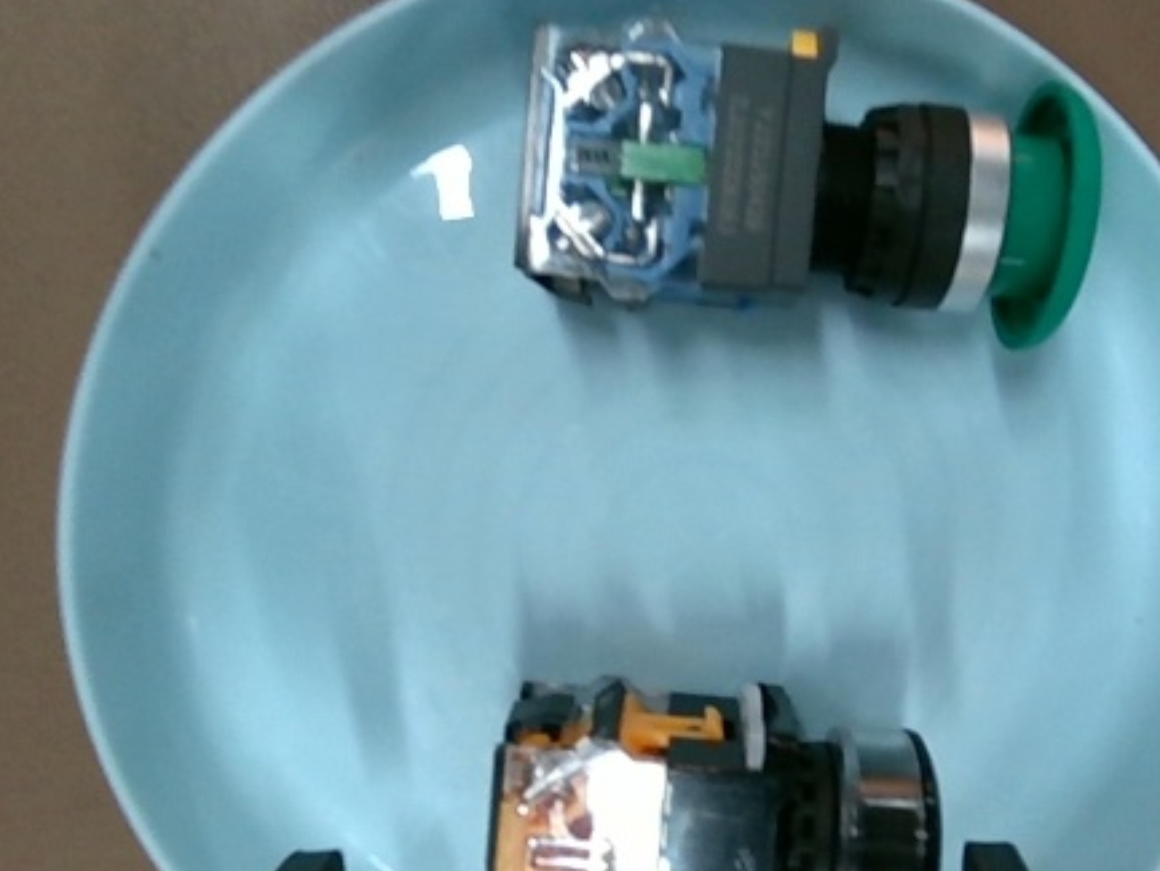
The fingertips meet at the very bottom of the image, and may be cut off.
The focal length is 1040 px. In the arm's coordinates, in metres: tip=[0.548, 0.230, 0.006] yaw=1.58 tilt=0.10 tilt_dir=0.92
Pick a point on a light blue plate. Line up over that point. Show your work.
Light blue plate: pixel (381, 483)
Going straight down, the gripper lands at: (661, 867)
Offset right in the picture ≈ -0.042 m
Offset up in the picture ≈ 0.060 m
Picture right, in the arm's axes = (cos(yaw), sin(yaw)) = (cos(1.58), sin(1.58)) = (-0.009, 1.000)
Picture up, in the arm's axes = (-sin(yaw), cos(yaw)) = (-1.000, -0.009)
Move = offset right * picture right + offset up * picture up = -0.042 * (-0.009, 1.000) + 0.060 * (-1.000, -0.009) = (-0.060, -0.043) m
Target = tip + move = (0.548, 0.230) + (-0.060, -0.043) = (0.488, 0.187) m
Length of the move = sqrt((-0.060)^2 + (-0.043)^2) = 0.074 m
Already lined up (within 0.02 m)? 0.074 >= 0.02, so no
